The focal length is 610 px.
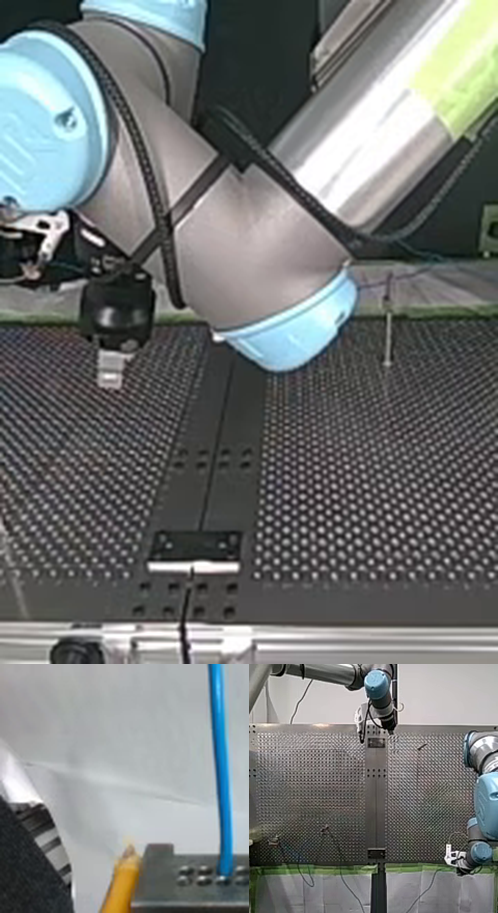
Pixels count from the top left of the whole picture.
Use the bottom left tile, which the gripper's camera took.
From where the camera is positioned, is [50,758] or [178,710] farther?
[50,758]

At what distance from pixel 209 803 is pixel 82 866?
200 millimetres

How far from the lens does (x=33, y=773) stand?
0.509 metres

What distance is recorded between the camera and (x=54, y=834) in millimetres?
569

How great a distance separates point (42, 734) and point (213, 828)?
0.542 feet

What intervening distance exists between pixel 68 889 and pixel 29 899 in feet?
0.122

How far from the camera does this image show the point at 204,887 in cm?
11.3

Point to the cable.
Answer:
(215, 708)

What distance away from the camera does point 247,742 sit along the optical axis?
308mm

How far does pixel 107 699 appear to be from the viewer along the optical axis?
38.8 cm

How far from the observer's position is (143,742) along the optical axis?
380mm

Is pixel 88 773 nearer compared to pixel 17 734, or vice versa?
pixel 88 773

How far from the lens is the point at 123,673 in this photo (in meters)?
0.362

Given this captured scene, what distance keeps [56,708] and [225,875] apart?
334mm

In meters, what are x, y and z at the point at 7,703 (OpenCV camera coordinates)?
(-0.084, -0.062, 0.474)

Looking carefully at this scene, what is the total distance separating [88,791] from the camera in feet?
1.505

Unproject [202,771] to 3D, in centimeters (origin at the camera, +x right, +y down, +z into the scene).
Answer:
(4.4, -1.0, 34.8)
